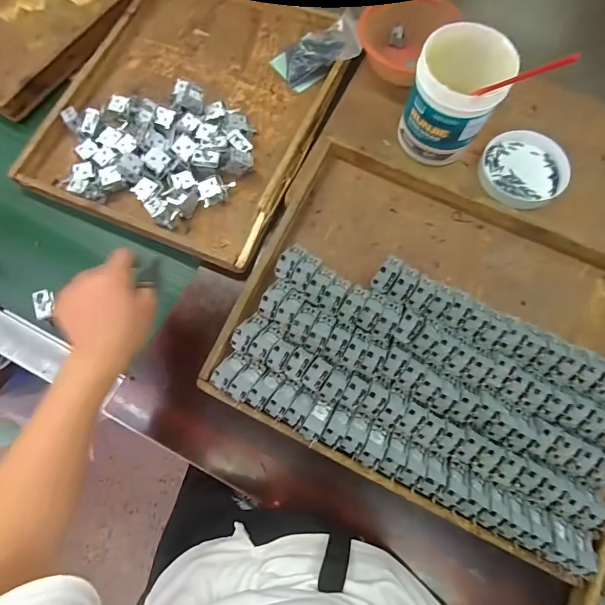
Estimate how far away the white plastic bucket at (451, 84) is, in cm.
51.7
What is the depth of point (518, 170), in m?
0.548
